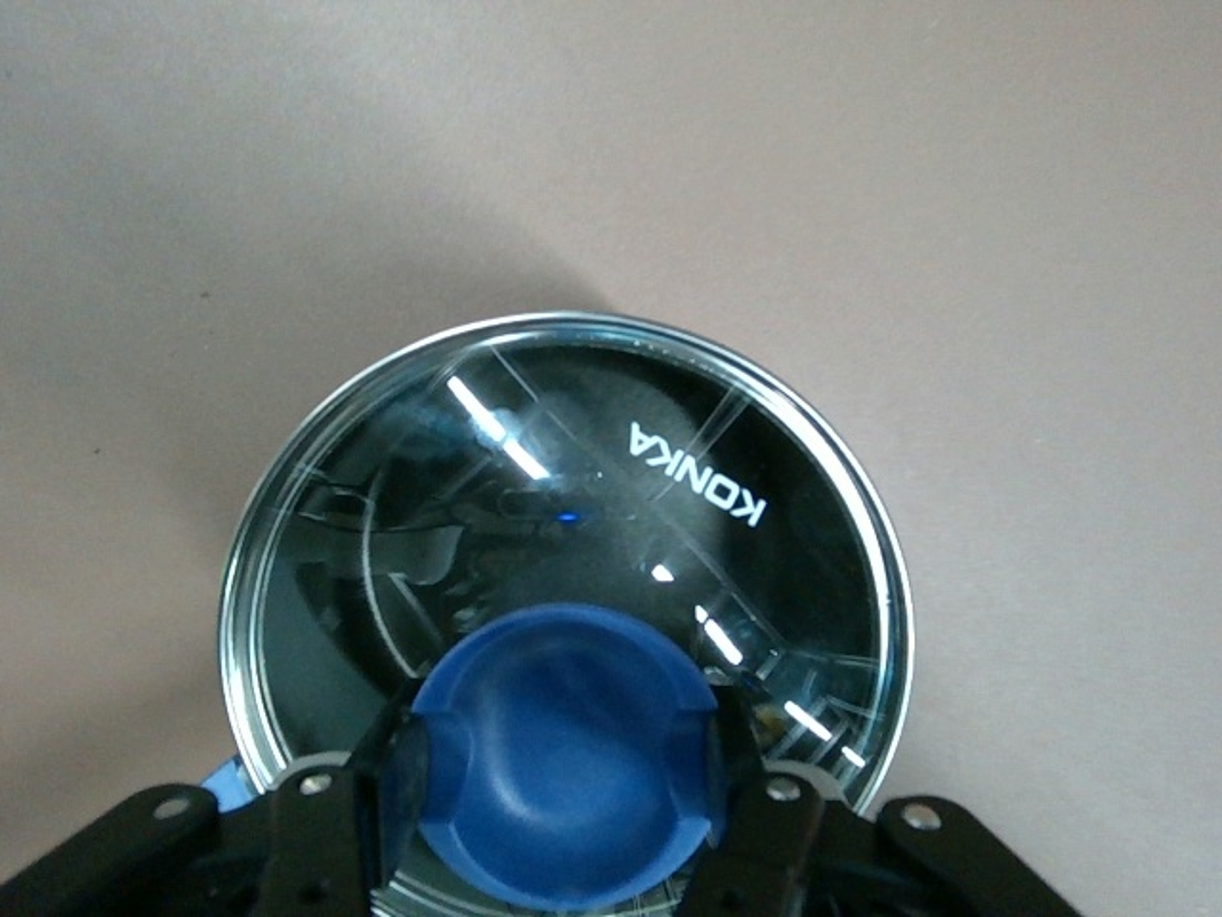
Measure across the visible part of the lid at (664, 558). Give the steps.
Real size ≈ 15.8 cm
Endpoints: (236, 545), (902, 566)
Size in the image = √((902 − 236)² + (566 − 545)²) = 666 px
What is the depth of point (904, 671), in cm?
18.1
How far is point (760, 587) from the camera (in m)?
0.200
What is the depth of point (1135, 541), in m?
0.275
